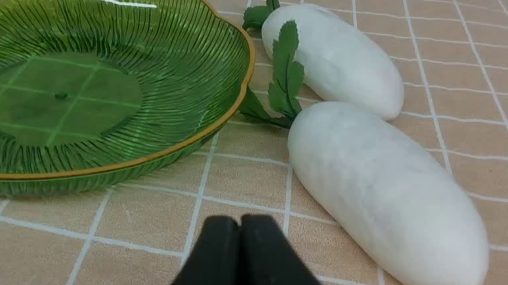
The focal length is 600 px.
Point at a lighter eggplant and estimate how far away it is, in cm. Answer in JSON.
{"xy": [369, 174], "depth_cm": 30.2}
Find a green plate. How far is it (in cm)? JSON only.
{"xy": [41, 80], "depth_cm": 41.4}
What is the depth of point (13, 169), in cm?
33.7
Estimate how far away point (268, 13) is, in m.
0.519
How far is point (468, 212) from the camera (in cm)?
28.2
